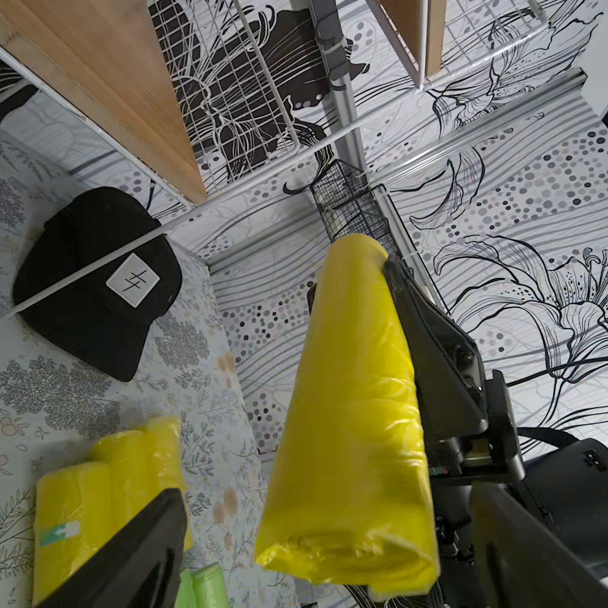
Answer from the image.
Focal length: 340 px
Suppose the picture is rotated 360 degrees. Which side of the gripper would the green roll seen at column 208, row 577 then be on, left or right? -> left
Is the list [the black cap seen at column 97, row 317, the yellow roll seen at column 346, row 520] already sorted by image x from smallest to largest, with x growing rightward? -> yes
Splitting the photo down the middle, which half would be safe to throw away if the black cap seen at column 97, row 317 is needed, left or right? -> right
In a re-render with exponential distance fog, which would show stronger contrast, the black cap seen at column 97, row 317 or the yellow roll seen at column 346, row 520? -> the yellow roll
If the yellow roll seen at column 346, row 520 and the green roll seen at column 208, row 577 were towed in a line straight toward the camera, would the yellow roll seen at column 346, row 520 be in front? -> yes
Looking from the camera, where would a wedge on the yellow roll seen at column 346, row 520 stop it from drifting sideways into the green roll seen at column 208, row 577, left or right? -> left
